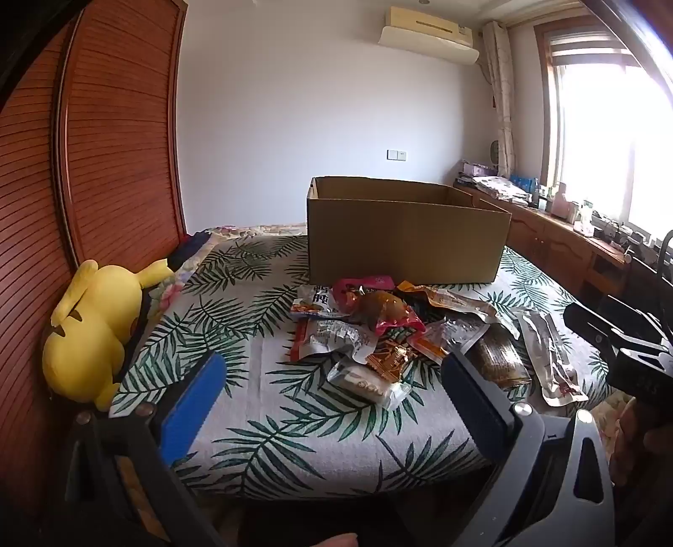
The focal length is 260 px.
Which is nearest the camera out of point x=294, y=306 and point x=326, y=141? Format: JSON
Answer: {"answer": "point x=294, y=306"}
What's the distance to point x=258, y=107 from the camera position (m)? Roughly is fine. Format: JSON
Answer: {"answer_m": 1.7}
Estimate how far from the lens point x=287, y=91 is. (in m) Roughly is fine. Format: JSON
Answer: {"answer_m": 1.6}
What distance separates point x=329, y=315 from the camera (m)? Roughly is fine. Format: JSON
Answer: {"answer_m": 0.3}
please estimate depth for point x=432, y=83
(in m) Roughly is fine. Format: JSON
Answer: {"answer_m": 1.7}
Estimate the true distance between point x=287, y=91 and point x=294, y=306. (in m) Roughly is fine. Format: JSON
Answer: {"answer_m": 2.1}
